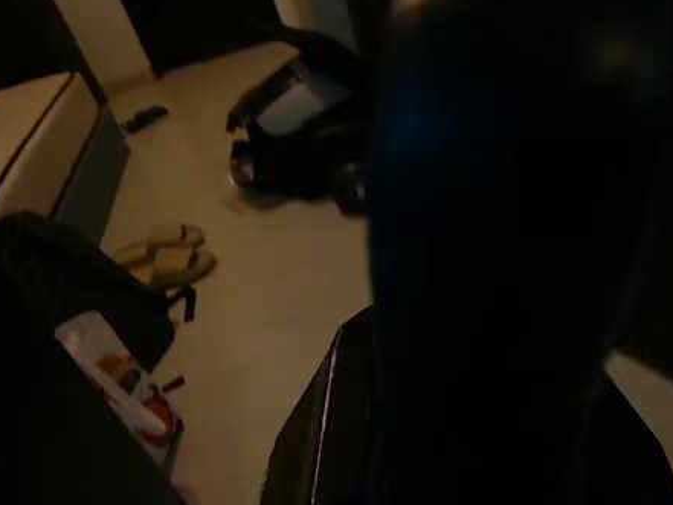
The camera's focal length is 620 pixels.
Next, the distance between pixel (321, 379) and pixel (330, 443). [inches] It comes to 0.4in.
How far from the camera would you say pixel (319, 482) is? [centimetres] Maybe 6.6cm.
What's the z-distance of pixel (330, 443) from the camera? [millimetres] Somewhere near 69mm.
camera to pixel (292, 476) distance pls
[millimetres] The depth is 68mm.
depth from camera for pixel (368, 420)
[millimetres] That's 71mm.
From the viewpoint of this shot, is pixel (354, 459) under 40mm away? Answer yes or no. No
